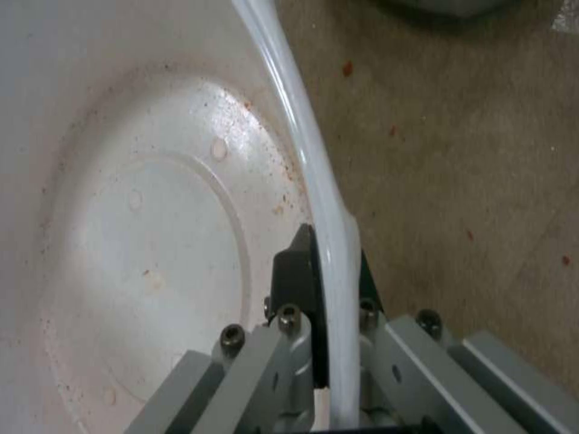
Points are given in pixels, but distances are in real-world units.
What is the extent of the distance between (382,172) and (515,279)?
0.30m

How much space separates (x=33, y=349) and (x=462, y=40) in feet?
2.37

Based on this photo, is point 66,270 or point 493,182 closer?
point 66,270

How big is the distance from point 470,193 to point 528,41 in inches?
8.99

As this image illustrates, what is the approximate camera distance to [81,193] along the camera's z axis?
0.671 ft

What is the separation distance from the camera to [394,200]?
65.4 centimetres

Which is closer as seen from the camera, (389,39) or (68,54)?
(68,54)

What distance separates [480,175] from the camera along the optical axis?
58.6cm

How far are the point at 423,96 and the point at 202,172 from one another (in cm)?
56.4

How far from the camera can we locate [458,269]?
24.24 inches

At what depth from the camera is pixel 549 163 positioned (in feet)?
1.78

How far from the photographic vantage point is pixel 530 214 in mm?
559

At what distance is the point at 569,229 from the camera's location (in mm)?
539

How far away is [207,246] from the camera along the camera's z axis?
19.4cm

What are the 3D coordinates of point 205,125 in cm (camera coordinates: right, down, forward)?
(-5.3, -4.4, 18.7)

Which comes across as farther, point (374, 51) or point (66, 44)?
point (374, 51)

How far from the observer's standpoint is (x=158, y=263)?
19.9 centimetres

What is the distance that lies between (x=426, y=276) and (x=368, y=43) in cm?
40.4

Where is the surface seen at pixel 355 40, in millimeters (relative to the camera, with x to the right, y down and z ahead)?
(147, -293, 650)

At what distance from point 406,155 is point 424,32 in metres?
0.19

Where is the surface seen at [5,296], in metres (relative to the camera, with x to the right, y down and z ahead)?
(-0.183, 0.039, 0.188)
